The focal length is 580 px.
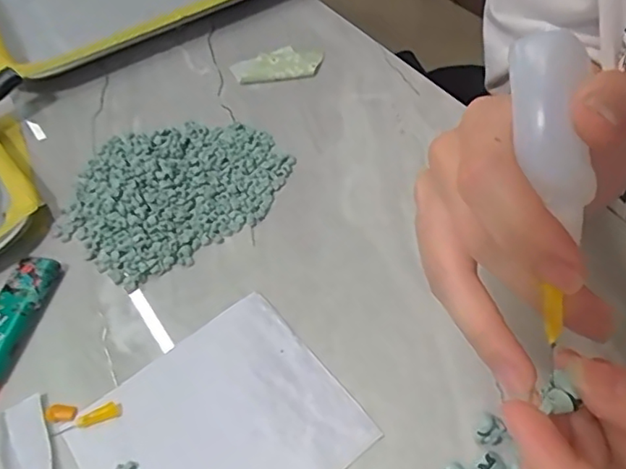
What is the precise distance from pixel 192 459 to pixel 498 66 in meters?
0.302

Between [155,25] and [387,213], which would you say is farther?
[155,25]

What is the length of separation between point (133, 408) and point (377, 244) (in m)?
0.145

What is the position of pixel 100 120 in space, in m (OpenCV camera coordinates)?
(-0.146, -0.079, 0.407)

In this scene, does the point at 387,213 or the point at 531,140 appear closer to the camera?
the point at 531,140

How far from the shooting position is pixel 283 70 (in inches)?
16.25

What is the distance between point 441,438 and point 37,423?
0.597 feet

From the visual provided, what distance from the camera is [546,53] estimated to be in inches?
6.78

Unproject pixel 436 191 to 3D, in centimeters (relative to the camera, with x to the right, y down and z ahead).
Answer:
(4.5, -1.6, 20.8)

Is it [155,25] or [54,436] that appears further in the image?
[155,25]

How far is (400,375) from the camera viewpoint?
26.6 cm

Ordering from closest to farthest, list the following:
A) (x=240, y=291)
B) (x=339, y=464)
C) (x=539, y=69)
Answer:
(x=539, y=69), (x=339, y=464), (x=240, y=291)

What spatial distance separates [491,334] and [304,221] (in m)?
0.162

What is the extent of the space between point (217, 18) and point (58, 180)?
179 mm

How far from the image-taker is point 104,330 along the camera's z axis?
0.980 ft

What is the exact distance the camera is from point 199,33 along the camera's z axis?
0.452 m

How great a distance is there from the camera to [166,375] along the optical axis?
27.9 cm

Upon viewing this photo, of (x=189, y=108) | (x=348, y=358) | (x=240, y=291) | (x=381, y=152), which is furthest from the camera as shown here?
(x=189, y=108)

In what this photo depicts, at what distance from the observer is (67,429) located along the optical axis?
0.269m

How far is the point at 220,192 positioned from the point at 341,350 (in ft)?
0.402

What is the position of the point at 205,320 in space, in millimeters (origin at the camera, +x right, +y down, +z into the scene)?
(-54, 43, 295)

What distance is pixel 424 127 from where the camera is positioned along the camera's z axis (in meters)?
0.370

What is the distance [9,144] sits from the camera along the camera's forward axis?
15.53 inches
